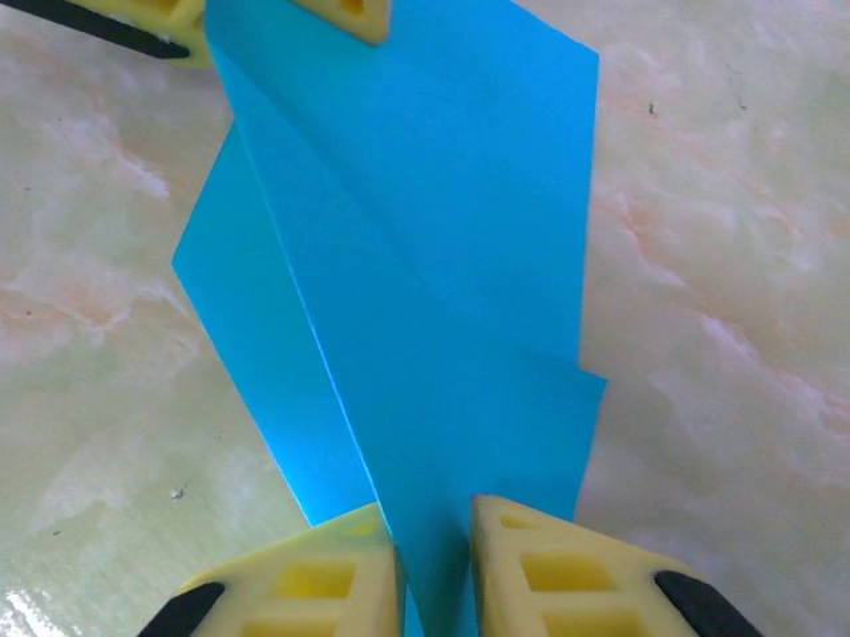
Operator: Please tell me the depth of the blue paper at (420,162) as seen from the camera. Report lengths in cm. Reply in plain English.
Robot: That's 12.7 centimetres.
Operator: Point the gripper at the blue paper at (420,162): going by the camera picture, up or down? Reply in plain English.
Robot: Move the hand up.
Operator: Could you tell me how far to the left or right the blue paper at (420,162) is from the fingers, in cm? Reply in plain English.
Robot: 0.4 centimetres left or so.
